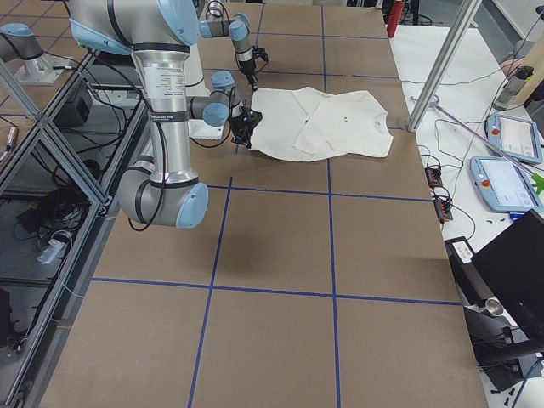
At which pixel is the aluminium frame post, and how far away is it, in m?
(466, 15), 1.024 m
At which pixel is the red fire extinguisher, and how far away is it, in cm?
(393, 25), 206.7 cm
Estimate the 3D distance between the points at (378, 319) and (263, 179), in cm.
65.4
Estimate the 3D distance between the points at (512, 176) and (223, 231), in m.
1.286
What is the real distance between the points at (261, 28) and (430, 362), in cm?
195.2
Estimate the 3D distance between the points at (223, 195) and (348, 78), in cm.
98.7
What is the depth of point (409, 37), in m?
2.131
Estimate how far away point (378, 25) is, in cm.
200.0
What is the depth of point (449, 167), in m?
1.458
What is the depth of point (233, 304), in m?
0.991
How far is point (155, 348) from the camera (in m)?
0.915
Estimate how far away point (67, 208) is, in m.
1.984
